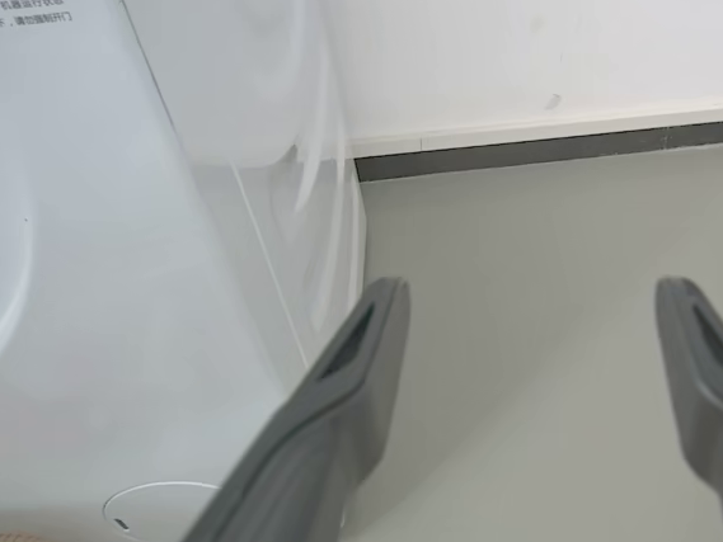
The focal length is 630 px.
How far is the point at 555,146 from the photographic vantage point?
3.160 ft

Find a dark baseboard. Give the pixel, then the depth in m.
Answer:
(567, 147), 0.965 m

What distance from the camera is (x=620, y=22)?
0.827 meters

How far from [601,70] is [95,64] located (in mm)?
770

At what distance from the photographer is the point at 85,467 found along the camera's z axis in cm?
49.7

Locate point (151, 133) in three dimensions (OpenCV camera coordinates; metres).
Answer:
(-0.092, -0.063, 0.316)

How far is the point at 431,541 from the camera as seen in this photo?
57.0 cm

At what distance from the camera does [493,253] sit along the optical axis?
33.39 inches

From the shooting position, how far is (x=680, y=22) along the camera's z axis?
2.672ft

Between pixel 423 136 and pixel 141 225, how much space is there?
679 millimetres

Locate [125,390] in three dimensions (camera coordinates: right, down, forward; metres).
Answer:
(-0.142, 0.074, 0.438)

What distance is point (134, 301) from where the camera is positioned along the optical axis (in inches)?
15.20

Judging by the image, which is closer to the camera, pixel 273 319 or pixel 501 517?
pixel 273 319

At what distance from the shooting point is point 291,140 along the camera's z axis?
1.788ft

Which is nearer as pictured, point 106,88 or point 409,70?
point 106,88

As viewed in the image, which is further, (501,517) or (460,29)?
(460,29)

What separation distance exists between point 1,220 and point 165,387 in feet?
0.435

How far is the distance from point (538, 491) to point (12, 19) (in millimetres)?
520
